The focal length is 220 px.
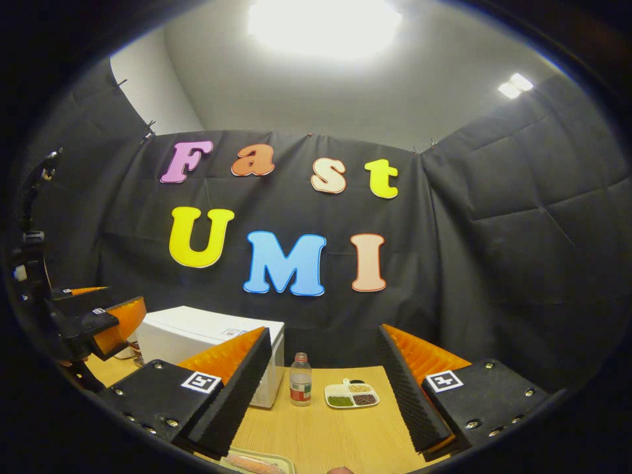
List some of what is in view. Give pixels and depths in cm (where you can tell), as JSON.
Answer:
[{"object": "small bottle", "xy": [300, 387], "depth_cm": 42.9}, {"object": "microwave", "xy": [210, 342]}, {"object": "tray", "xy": [285, 465]}]

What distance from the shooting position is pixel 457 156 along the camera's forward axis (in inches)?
30.51

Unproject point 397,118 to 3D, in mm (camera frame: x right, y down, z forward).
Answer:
(904, -1529, 1917)

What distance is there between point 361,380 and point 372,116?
2604mm

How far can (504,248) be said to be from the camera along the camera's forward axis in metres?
0.517

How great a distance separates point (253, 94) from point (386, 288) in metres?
2.556

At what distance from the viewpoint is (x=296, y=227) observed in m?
0.966

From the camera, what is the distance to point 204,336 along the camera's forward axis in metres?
0.417

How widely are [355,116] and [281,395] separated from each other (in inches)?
105.84

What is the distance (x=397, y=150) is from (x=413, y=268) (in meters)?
0.797

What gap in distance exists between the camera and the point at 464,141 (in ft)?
2.376

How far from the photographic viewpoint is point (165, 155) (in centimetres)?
96.3

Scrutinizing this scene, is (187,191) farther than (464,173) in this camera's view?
Yes

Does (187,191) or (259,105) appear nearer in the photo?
(187,191)

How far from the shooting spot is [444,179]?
853 millimetres

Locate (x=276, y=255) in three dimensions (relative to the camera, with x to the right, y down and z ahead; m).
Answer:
(-0.175, 0.094, 0.924)

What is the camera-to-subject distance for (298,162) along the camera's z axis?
1.057m

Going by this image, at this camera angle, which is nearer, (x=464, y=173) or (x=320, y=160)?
(x=464, y=173)
